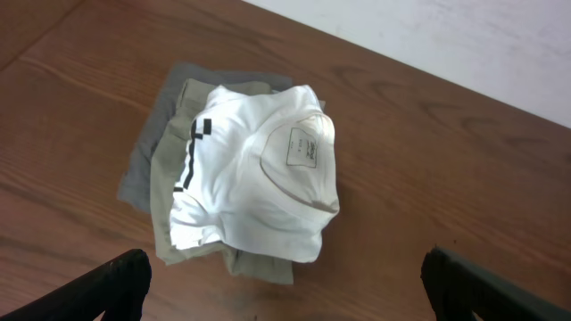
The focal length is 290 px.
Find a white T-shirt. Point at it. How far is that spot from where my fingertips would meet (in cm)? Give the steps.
Where the fingertips would meet: pixel (284, 263), depth ≈ 9.5 cm
White T-shirt: pixel (256, 201), depth ≈ 36.0 cm
Forward = object depth - fingertip depth = 36.0 - 9.5 = 26.5 cm
Right of the fingertips ≈ -3.7 cm
Down from the fingertips ≈ 1.6 cm
Distance = sqrt(forward^2 + right^2 + down^2) = sqrt(26.5^2 + (-3.7)^2 + 1.6^2) = 26.8 cm
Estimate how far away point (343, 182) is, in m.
0.49
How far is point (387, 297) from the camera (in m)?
0.42
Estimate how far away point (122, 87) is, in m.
0.50
